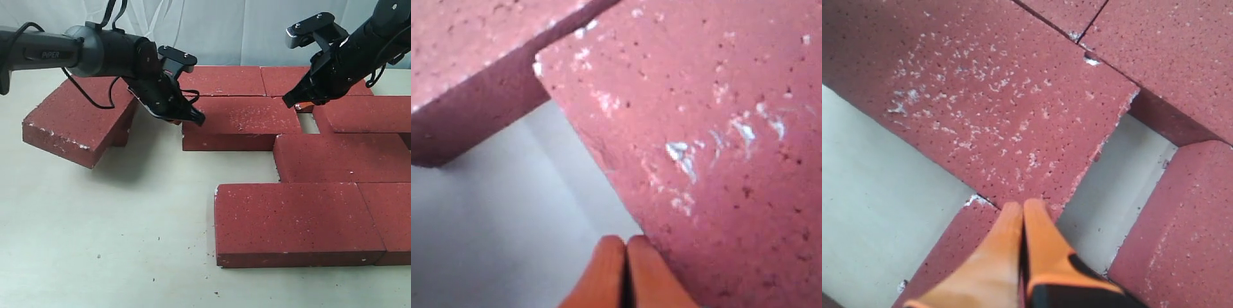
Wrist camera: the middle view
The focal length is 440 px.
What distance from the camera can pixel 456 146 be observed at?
0.15 metres

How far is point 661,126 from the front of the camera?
113 millimetres

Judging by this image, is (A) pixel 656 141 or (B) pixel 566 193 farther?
(B) pixel 566 193

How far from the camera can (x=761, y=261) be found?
0.11 metres

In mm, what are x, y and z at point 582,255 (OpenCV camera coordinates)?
(-12, 36, 156)

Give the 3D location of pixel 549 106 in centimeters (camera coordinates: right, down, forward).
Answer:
(-2.5, -1.8, 16.4)

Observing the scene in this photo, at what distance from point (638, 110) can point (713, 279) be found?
0.05 m

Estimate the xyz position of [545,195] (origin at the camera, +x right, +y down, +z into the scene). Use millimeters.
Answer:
(-26, 15, 160)

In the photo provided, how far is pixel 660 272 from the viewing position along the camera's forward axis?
94mm

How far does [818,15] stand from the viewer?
118mm

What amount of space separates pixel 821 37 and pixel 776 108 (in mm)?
23

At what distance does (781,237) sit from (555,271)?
3.21 inches

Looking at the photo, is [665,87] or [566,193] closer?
[665,87]

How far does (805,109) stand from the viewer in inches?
4.46

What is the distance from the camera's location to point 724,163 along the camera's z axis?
0.364 feet

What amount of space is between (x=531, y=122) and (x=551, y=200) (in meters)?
0.03

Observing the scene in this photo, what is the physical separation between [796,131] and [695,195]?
3.1 cm

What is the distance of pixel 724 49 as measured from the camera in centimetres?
11.6

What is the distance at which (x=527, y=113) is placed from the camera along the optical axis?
6.41 inches

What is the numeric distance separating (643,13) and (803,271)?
77mm
